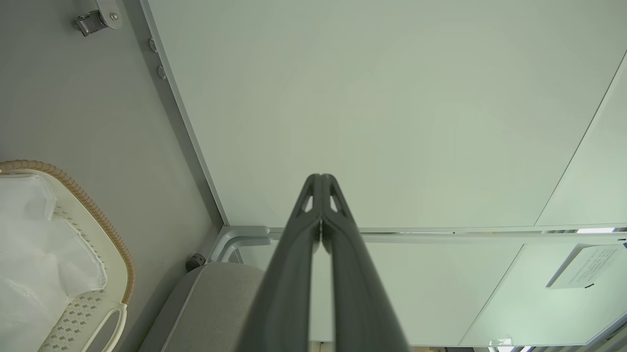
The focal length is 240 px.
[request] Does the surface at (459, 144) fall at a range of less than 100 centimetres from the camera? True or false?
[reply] True.
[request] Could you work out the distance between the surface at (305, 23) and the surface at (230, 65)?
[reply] 21.2 centimetres.
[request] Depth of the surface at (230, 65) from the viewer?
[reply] 59.4 centimetres.
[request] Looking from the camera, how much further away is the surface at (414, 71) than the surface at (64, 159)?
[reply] 14.1 centimetres.
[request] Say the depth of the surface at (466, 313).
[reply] 112.9 centimetres.
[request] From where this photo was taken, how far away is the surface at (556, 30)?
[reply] 48.1 centimetres.
